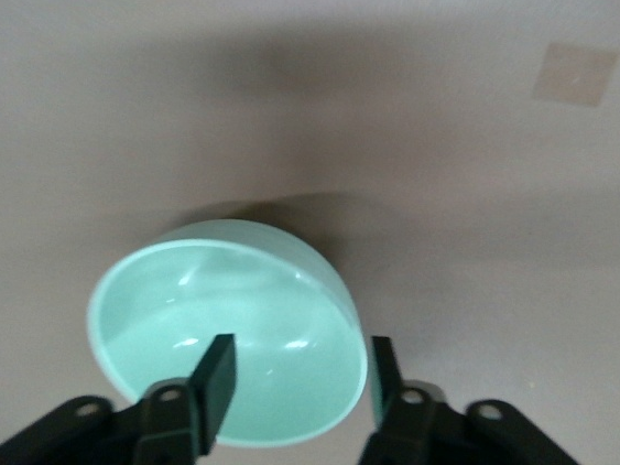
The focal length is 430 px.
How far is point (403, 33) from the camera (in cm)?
18.0
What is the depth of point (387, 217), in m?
0.220
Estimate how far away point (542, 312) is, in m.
0.239
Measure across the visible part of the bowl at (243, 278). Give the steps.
Actual size ≈ 12.3 cm
Opposite edges: (110, 270), (362, 388)
Apparent size = √((362 − 110)² + (388 − 270)²) = 278 px
